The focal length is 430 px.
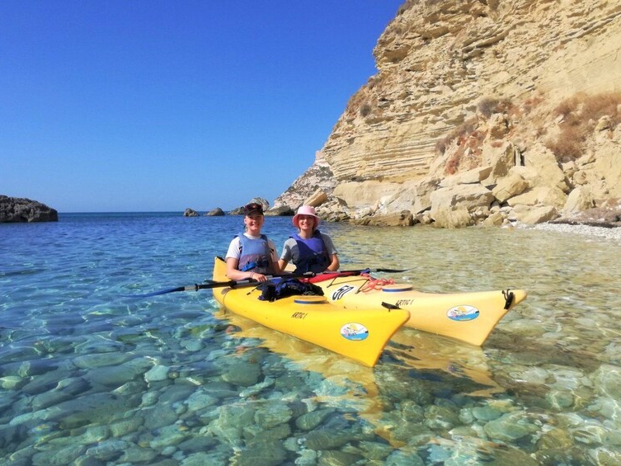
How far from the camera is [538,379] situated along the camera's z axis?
10.9 feet

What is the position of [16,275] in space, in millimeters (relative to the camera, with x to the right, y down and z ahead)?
(-5856, 853, 8620)

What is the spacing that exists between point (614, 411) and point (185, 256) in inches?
435

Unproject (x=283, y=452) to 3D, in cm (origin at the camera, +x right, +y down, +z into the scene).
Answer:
(-15, 124, 244)

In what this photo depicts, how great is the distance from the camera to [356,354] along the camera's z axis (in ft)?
11.6

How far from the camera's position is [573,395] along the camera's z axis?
3.03m

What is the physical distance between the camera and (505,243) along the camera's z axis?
40.4ft

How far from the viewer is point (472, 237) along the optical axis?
578 inches

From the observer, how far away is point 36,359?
12.9ft

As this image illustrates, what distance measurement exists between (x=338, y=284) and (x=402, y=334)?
1045 millimetres

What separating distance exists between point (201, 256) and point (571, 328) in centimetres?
961

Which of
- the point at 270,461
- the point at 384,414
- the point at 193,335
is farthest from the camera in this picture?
the point at 193,335

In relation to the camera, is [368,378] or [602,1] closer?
[368,378]

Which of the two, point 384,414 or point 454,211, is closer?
point 384,414

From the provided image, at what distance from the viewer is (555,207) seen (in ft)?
56.4

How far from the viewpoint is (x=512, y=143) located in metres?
21.3

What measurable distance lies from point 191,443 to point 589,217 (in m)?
16.1

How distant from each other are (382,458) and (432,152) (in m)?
27.8

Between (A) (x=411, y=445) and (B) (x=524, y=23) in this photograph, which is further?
(B) (x=524, y=23)

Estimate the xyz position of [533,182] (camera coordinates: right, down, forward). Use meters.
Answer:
(9.80, -2.22, 19.04)

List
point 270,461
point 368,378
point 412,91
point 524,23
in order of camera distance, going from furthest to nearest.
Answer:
point 412,91, point 524,23, point 368,378, point 270,461

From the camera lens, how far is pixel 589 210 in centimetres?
1529

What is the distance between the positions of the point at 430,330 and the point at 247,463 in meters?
2.59
